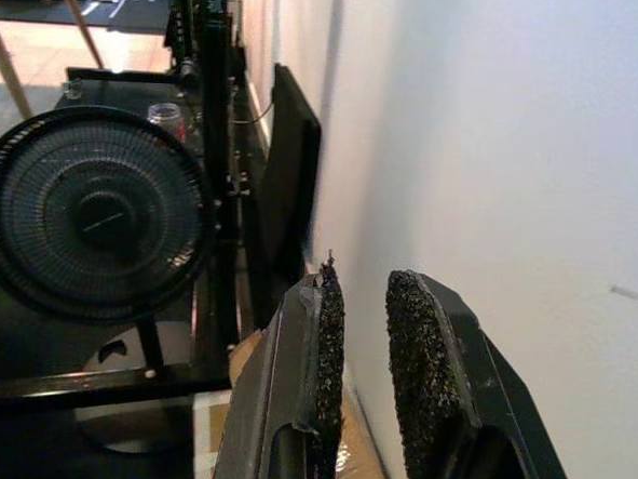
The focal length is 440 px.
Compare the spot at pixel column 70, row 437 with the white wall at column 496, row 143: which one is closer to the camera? The white wall at column 496, row 143.
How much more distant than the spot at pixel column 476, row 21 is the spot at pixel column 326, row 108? 0.509m.
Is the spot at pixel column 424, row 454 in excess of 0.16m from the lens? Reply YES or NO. NO.
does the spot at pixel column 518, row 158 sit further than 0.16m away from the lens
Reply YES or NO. YES.
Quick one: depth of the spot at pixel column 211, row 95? 0.918m.
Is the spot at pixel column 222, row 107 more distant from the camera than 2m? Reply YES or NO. NO.
